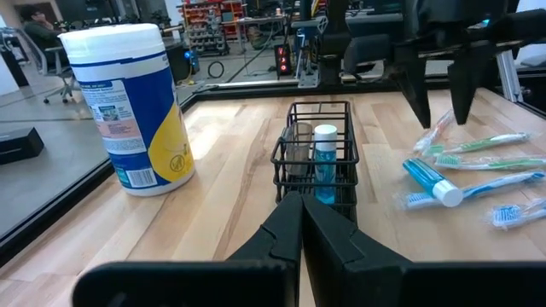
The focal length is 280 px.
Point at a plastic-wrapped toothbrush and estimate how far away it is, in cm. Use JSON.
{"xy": [420, 200], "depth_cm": 33.5}
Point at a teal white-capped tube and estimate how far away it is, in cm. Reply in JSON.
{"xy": [438, 187], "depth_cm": 31.5}
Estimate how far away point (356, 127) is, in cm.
53.8
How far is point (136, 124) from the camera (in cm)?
34.5
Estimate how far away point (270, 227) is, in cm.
7.5
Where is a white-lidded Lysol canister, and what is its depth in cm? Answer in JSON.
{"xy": [116, 55], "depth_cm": 30.5}
